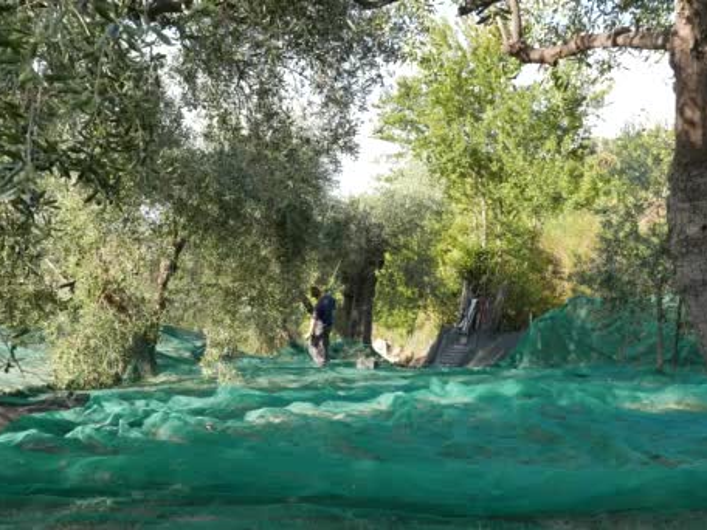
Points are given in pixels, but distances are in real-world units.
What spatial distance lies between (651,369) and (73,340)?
939 cm

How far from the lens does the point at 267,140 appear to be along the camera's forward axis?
34.1ft

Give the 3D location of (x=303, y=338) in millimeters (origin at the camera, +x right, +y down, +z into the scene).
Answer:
(-1539, 2248, 29297)

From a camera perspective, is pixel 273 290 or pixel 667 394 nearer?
pixel 667 394

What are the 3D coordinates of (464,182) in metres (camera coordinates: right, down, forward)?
(3.28, -2.45, 28.46)

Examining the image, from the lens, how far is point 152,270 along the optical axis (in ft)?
47.3

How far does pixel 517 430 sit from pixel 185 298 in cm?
671

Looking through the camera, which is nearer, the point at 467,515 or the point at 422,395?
the point at 467,515

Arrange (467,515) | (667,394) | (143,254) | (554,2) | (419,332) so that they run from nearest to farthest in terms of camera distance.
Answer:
(467,515) < (554,2) < (667,394) < (143,254) < (419,332)

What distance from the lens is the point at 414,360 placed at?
30493mm

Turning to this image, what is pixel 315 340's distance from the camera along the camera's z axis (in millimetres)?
20227

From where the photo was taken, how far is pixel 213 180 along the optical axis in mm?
12613

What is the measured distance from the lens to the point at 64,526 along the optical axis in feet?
17.2

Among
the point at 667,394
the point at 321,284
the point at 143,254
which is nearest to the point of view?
the point at 667,394

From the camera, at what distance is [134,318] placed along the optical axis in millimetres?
13832

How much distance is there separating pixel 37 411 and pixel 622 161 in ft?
80.0

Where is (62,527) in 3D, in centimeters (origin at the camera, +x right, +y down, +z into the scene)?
(-159, 144, 523)

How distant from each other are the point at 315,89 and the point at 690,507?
560 cm

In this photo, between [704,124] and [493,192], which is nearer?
[704,124]

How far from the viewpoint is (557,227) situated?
2743cm

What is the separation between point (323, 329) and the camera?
20182 mm

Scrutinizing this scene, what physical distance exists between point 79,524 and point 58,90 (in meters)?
3.26

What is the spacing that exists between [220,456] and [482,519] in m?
2.03
